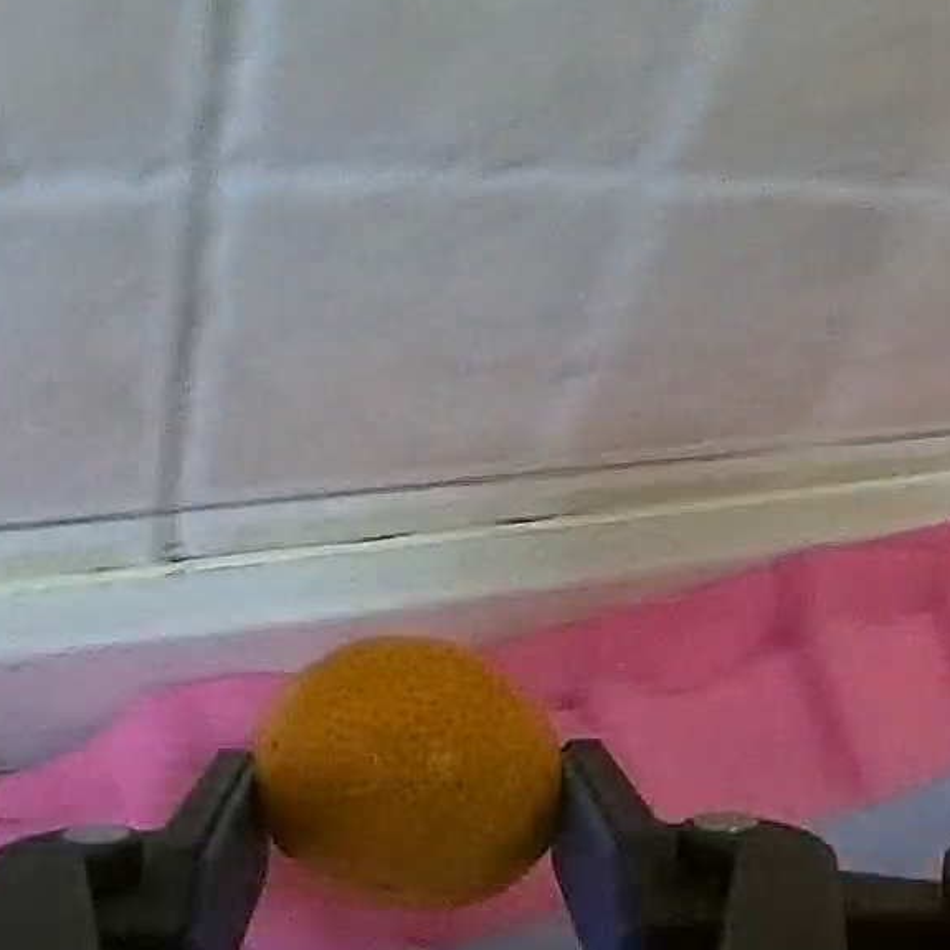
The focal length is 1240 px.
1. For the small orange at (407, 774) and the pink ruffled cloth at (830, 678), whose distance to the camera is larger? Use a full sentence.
Of the small orange at (407, 774) and the pink ruffled cloth at (830, 678), the more remote from the camera is the pink ruffled cloth.
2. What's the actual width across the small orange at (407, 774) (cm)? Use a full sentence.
The estimated width of the small orange at (407, 774) is 3.6 cm.
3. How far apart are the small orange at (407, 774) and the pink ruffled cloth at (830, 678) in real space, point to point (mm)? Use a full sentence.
Measured point to point, the small orange at (407, 774) and the pink ruffled cloth at (830, 678) are 162 mm apart.
